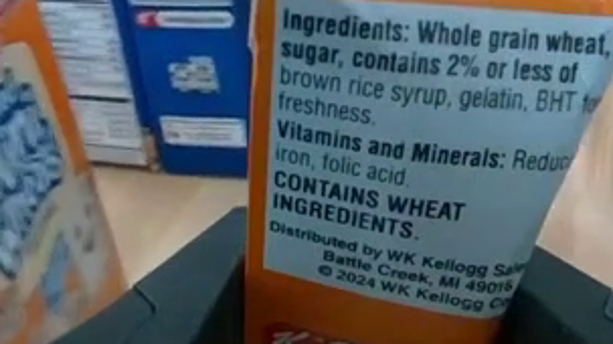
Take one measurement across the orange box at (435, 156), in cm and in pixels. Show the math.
True size ≈ 3.4 cm
Opposite edges: (250, 147), (572, 163)
Size in pixels = √((572 - 250)² + (163 - 147)²) = 322 px
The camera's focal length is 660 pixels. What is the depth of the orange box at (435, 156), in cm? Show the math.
Depth = focal length · true size / size in pixels = 660 · 3.4 / 322 = 7.0 cm
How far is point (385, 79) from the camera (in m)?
0.065
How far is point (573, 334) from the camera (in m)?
0.064
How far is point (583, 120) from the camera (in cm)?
6.6
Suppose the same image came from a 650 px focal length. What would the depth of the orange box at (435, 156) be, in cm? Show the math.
Depth = focal length · true size / size in pixels = 650 · 3.4 / 322 = 6.9 cm
